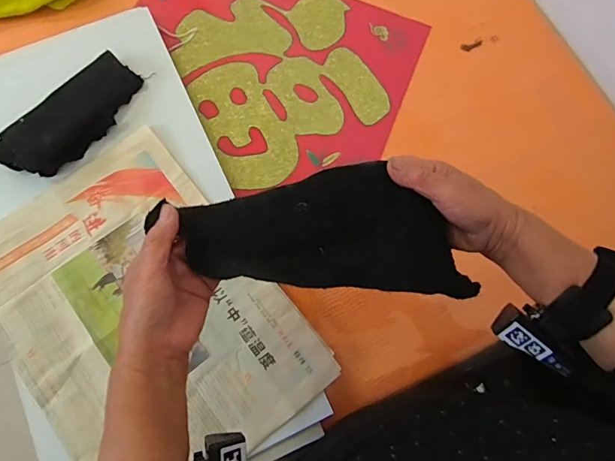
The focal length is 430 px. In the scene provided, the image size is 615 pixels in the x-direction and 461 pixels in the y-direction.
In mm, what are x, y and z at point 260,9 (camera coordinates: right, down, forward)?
(-70, -329, 635)

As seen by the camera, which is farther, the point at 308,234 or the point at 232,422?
the point at 232,422

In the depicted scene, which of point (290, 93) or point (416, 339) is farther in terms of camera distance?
point (416, 339)

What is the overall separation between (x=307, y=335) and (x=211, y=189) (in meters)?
0.213

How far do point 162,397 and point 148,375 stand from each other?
19 millimetres

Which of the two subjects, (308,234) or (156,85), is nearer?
(308,234)

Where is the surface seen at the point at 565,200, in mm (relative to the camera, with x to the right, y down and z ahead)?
(423, -50, 708)

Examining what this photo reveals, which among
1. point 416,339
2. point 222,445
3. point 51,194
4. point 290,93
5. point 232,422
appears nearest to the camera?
point 222,445

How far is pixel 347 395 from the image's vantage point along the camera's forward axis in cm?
49.9

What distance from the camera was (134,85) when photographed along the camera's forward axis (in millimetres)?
567

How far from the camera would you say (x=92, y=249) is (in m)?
0.513

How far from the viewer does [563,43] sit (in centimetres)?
64.6

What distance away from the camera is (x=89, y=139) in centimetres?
54.1

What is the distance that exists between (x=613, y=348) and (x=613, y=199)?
0.429 meters

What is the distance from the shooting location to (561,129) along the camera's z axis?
66.8 centimetres

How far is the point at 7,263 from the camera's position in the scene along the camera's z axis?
50.7 cm

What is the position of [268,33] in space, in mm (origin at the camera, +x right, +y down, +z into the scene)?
(-58, -288, 624)

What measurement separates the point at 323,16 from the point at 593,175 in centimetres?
47.8

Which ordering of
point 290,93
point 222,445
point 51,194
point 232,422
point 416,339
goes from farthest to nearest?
point 416,339, point 290,93, point 51,194, point 232,422, point 222,445

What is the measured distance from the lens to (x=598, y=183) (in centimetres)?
66.2

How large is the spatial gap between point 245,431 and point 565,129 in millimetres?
626

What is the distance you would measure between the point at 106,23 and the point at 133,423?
0.545 meters

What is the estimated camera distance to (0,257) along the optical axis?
0.507m
